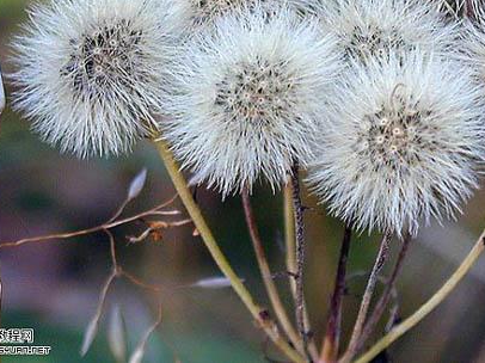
From this vantage point, how far off is the cluster of dandelion seed heads at column 339, row 42?
Answer: 15.0 centimetres
